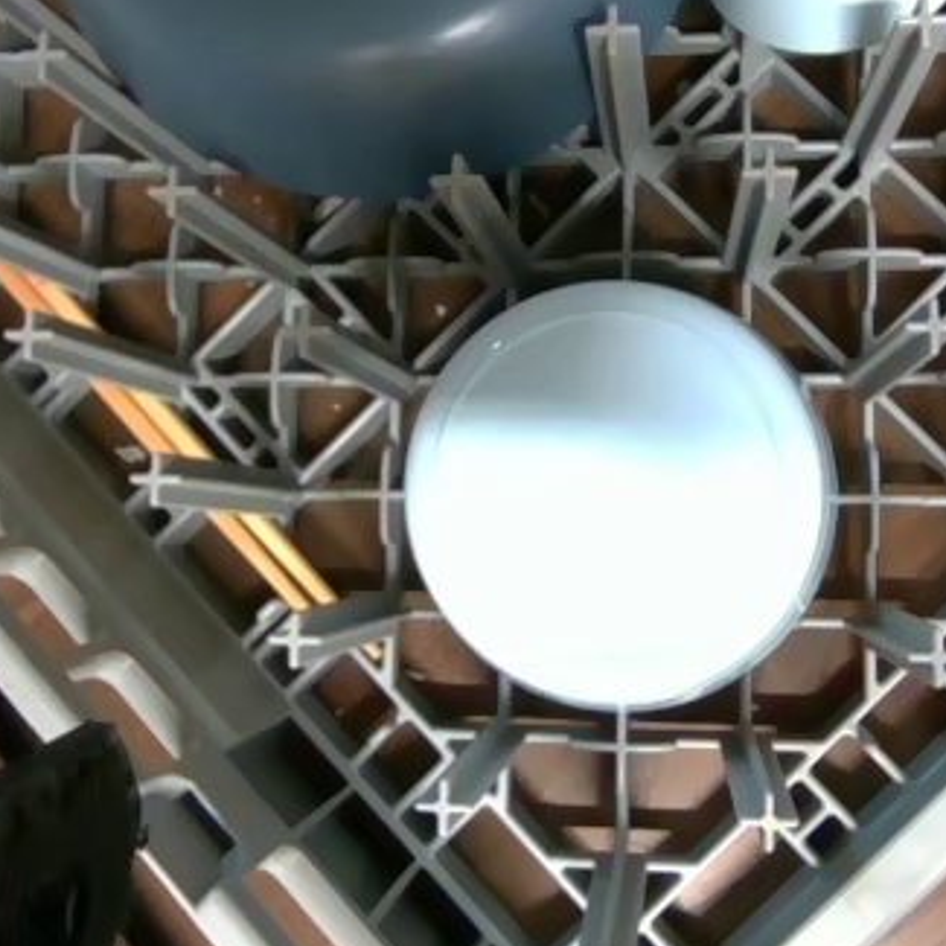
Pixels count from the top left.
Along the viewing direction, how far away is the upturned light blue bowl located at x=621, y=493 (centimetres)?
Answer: approximately 21.9 cm
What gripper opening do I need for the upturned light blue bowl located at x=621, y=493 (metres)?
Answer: approximately 0.101 m
